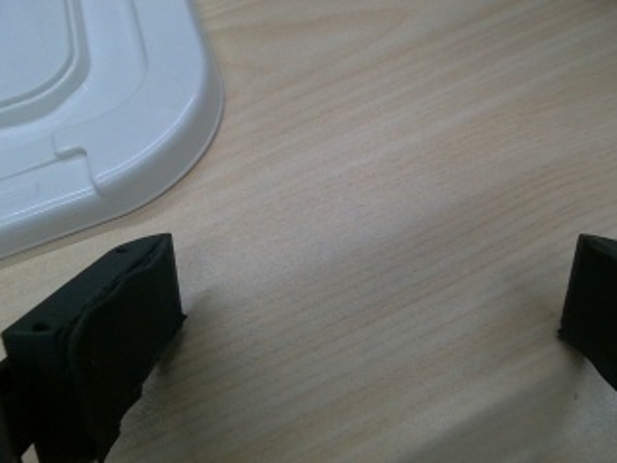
[request] what depth is the white lid seen at column 70, row 124 at
Report lengths in inches.
[reply] 4.5
[request] Find the distance between point column 81, row 242 and the camera. Report lengths in inches.
[reply] 4.5
[request] Is it the case that point column 189, row 311 is closer to the camera than point column 517, row 87? True or false?
[reply] True.
